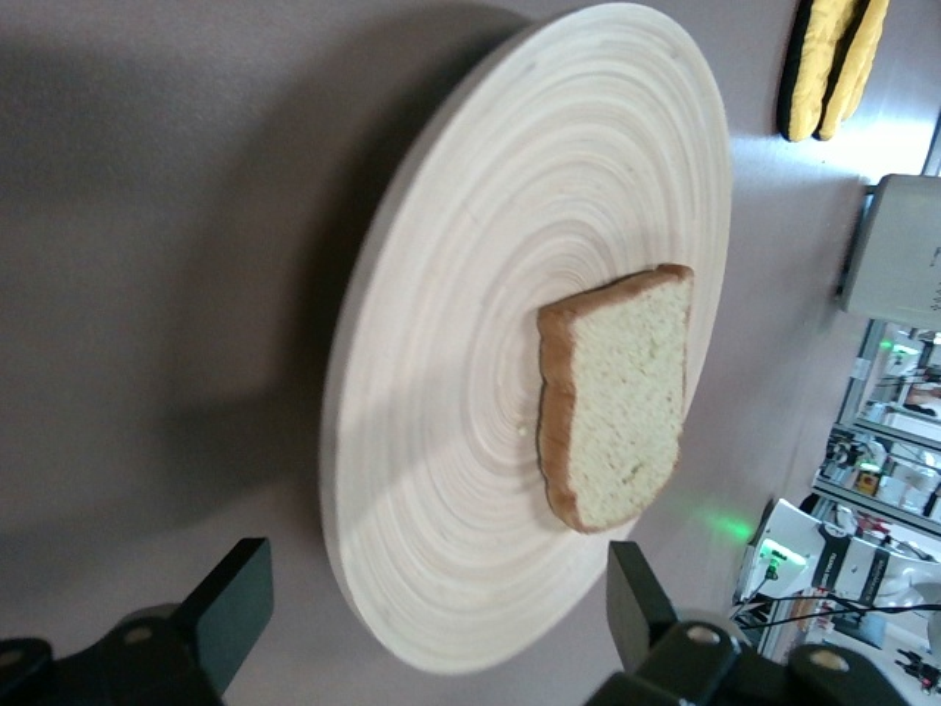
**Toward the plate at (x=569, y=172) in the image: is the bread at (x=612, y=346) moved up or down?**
up

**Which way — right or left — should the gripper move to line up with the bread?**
right

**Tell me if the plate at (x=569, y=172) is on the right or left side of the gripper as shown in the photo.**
right

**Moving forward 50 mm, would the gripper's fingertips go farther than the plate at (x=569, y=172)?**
no

